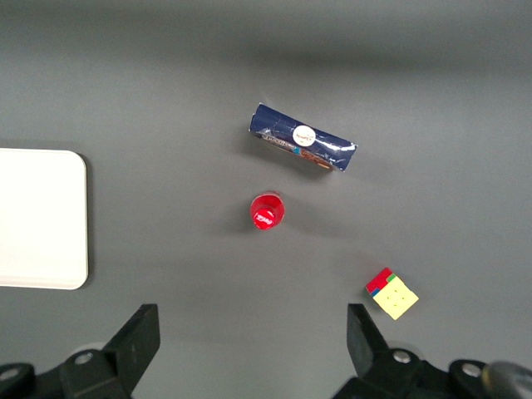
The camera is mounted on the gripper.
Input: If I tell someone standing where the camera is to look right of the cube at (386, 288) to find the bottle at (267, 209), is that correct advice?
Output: no
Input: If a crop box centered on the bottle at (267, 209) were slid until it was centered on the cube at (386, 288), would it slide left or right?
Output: right
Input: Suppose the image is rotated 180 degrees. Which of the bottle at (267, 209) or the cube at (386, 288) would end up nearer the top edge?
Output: the cube
